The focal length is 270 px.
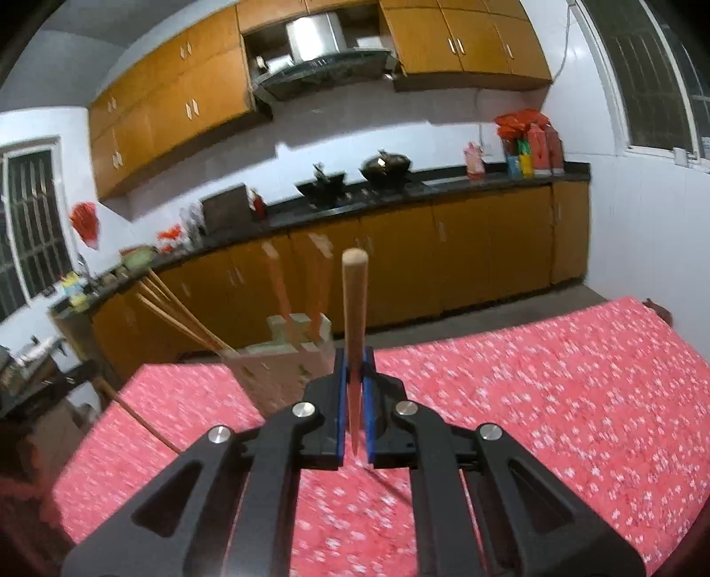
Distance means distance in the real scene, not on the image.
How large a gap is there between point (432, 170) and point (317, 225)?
97.2 centimetres

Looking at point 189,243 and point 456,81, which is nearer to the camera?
point 456,81

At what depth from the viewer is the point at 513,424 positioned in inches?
10.32

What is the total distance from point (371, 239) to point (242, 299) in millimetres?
826

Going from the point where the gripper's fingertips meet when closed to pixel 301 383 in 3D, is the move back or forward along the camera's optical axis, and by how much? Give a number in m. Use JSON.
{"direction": "forward", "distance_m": 0.169}

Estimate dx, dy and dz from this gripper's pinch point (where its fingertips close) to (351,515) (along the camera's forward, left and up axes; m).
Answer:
(0.080, 0.004, -0.195)

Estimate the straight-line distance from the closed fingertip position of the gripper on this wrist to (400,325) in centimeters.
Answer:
155.6

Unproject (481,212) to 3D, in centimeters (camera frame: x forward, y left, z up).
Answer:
(131.0, -68.1, 41.1)

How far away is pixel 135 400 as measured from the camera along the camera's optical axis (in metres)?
0.42

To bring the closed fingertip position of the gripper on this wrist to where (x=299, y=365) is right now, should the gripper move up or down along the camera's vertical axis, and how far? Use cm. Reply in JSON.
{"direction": "down", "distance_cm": 4.6}

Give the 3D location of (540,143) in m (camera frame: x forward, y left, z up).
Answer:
(1.276, -1.211, 0.949)

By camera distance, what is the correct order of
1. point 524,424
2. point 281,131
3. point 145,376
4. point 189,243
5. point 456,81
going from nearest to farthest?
point 524,424 → point 145,376 → point 456,81 → point 281,131 → point 189,243

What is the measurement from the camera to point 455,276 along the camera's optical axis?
4.795ft

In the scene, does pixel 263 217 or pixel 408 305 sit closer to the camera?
pixel 408 305

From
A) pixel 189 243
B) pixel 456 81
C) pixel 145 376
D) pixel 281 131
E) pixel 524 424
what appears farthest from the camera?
pixel 189 243

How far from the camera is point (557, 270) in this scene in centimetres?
142.0

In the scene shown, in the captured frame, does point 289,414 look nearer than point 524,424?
Yes

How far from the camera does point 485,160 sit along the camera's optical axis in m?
1.69

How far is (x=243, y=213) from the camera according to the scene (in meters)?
1.83

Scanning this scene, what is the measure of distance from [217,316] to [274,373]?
1.51 metres

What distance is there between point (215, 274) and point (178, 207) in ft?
3.15

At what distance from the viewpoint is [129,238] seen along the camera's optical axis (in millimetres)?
1876

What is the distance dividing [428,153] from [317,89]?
90.1cm

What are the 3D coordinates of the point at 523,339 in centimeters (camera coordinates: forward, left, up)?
(39.5, -29.0, -8.6)

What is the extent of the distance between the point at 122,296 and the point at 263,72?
1808mm

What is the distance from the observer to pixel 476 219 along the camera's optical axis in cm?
132.5

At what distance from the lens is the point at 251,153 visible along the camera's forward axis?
5.624ft
